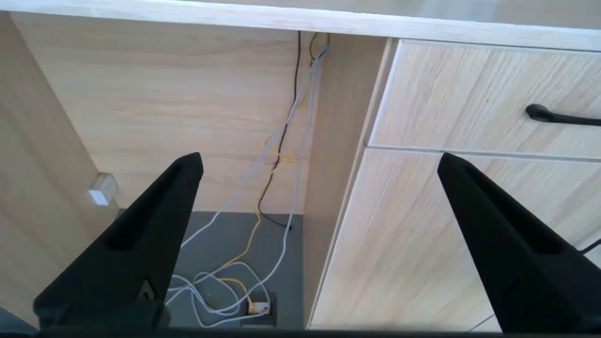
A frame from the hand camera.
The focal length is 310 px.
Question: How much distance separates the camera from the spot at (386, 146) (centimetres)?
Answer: 36.6 cm

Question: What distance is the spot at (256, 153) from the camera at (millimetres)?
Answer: 1026 mm

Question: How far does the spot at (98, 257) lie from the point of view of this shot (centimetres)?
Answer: 7.7 cm

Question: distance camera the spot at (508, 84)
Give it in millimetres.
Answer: 299 mm

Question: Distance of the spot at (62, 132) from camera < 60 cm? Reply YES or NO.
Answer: NO

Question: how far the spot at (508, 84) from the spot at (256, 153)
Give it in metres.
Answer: 0.806 m

